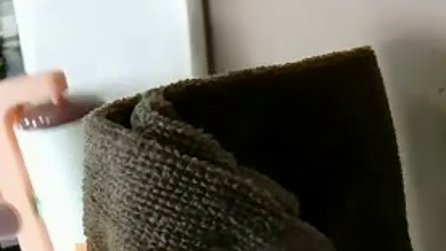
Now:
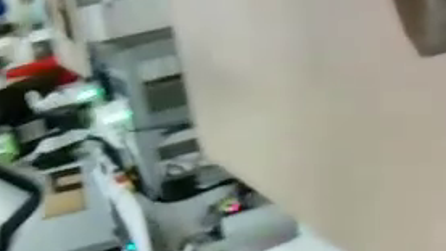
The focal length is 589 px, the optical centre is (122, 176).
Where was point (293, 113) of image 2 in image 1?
out of view
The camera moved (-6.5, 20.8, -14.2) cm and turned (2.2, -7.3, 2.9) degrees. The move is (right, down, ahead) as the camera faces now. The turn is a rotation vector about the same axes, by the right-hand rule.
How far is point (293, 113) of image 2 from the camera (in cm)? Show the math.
In image 1: out of view, so can't triangulate
Estimated depth: about 60.0 cm
